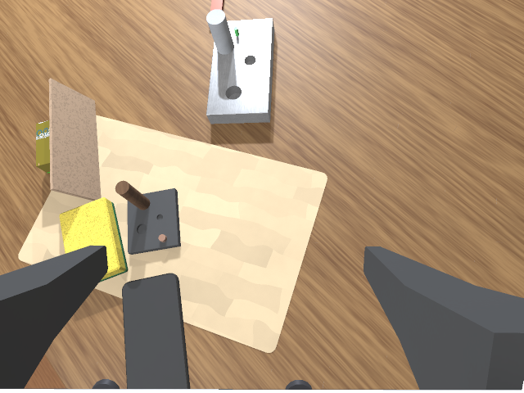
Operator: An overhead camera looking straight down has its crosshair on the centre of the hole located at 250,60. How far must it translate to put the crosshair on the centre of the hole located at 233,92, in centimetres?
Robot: 5.9 cm.
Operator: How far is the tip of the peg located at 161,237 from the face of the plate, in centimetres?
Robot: 0.6 cm.
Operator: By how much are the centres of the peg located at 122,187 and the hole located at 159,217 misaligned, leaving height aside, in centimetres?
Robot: 3.2 cm.
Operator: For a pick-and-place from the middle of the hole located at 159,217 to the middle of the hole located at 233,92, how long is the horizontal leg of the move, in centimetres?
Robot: 20.7 cm.
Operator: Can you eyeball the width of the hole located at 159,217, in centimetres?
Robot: 0.9 cm.
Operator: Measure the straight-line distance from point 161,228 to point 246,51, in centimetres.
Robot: 29.2 cm.
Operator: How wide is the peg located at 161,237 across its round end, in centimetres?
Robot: 1.0 cm.
